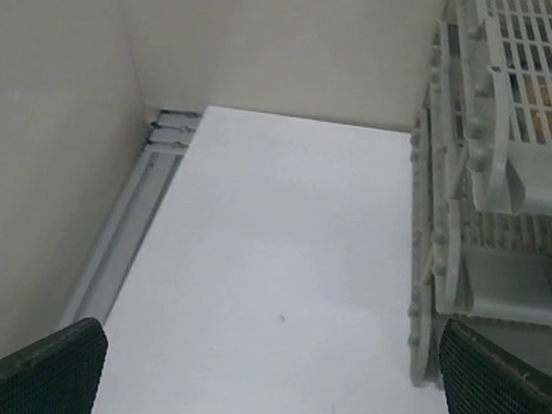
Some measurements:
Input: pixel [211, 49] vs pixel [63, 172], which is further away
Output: Probably pixel [211, 49].
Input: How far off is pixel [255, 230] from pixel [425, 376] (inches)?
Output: Roughly 8.8 inches.
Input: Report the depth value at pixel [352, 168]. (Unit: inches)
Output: Its depth is about 25.9 inches.
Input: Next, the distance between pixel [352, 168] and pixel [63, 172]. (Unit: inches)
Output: I'd say 11.9 inches.
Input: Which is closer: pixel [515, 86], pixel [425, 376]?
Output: Pixel [515, 86] is the nearer one.
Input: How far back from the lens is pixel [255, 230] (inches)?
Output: Approximately 23.5 inches.
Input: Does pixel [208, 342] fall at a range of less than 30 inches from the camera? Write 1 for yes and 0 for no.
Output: 1
